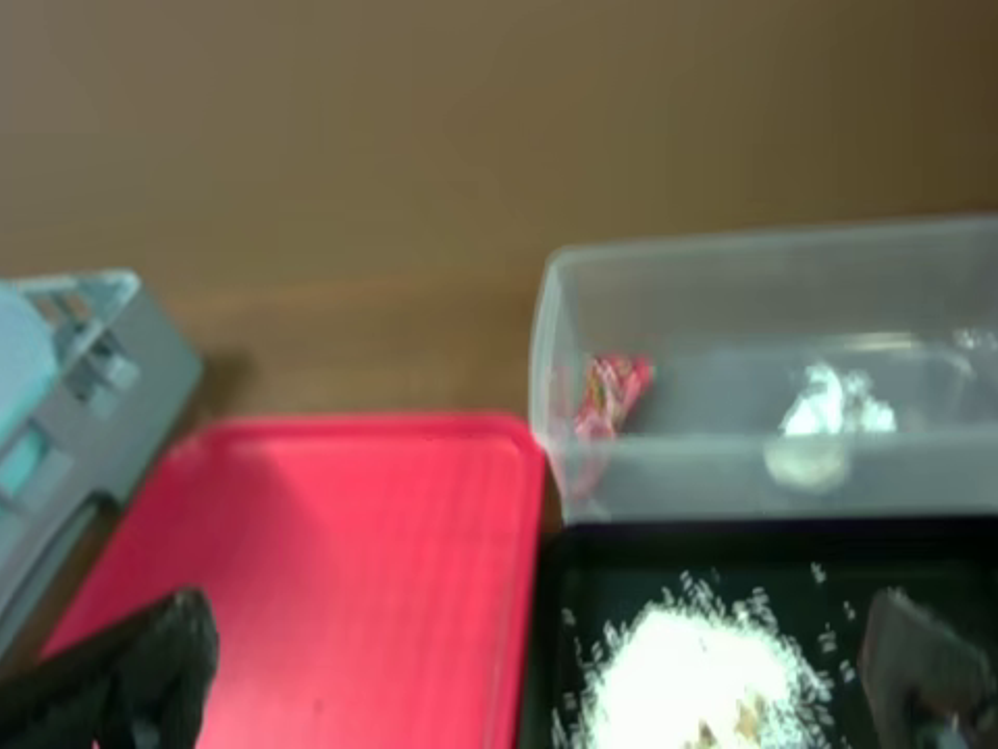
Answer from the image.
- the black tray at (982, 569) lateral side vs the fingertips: right
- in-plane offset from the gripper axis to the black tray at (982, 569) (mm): right by 242; down by 179
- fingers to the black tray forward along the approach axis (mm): 219
